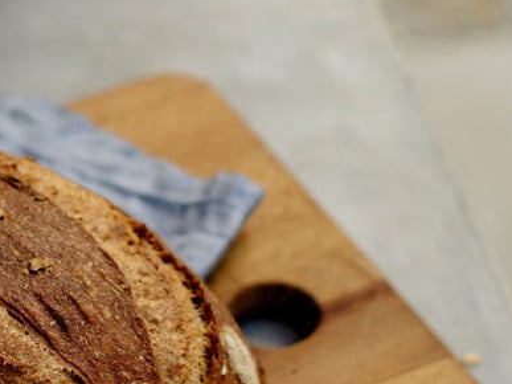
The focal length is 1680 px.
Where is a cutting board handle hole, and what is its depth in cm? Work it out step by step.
Position in the image: (275, 314)
Edge pixels: (229, 307), (320, 319)
Span in pixels = √((320 − 229)² + (319 − 307)²) = 92 px
Real span ≈ 3.7 cm
Distance = focal length × real span / span in pixels = 1680 × 3.7 / 92 = 67.6 cm
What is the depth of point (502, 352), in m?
0.68
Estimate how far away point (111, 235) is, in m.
0.60
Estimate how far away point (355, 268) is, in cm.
68.2
